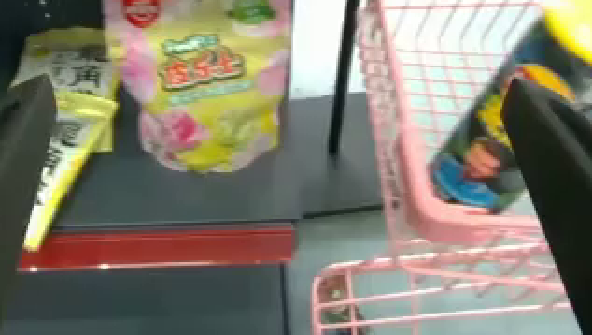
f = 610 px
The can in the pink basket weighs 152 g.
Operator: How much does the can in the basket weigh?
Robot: The can in the basket weighs 152 g.
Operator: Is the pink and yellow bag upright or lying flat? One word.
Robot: Upright
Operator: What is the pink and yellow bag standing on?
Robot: A dark shelf with a red front edge
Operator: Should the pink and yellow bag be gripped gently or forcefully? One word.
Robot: Gently
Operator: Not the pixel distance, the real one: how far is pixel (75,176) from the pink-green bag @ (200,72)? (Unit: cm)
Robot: 18.9
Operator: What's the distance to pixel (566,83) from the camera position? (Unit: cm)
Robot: 36.7
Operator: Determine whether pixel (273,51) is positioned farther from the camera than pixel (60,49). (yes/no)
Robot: No.
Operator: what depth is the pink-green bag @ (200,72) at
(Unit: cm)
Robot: 55.6
